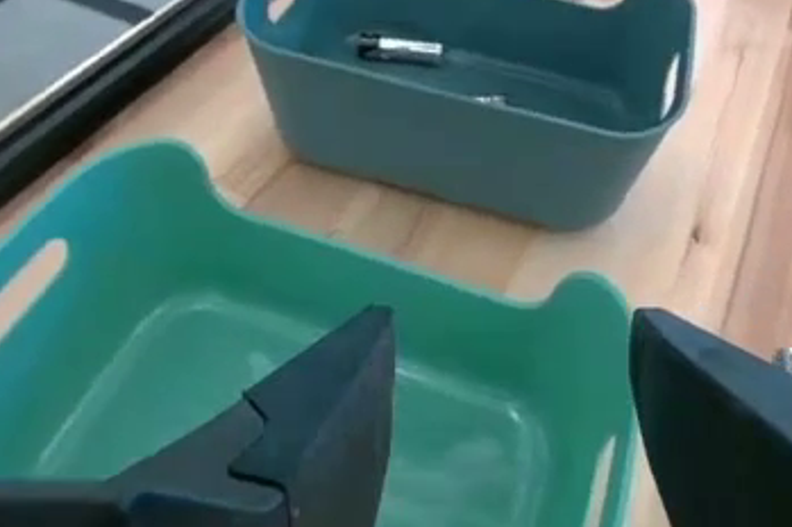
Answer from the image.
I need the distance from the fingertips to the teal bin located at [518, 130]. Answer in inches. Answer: approx. 8.0 inches
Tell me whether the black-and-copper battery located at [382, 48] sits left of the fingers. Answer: yes
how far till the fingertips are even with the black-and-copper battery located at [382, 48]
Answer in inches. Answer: approx. 13.5 inches
